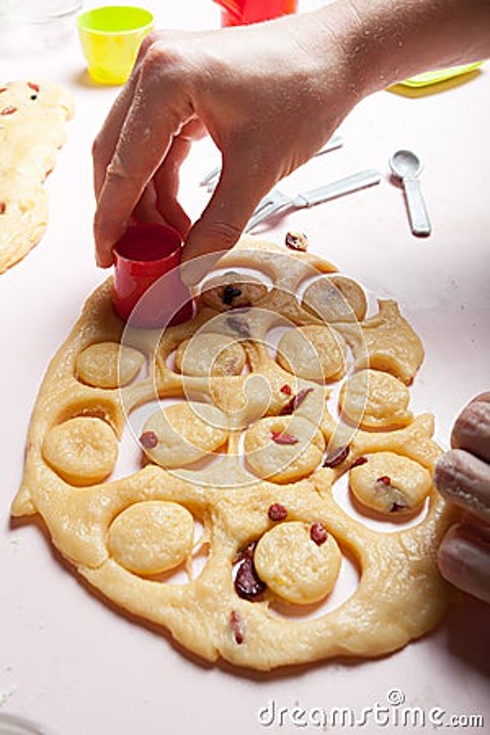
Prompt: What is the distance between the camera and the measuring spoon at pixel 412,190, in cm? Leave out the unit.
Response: 78.1

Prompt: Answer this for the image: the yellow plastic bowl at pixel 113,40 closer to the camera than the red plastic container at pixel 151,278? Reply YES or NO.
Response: NO

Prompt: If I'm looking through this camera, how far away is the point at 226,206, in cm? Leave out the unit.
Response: 62.4

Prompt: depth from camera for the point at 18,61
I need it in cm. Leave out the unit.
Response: 90.5

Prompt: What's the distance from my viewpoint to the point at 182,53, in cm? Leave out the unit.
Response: 61.5

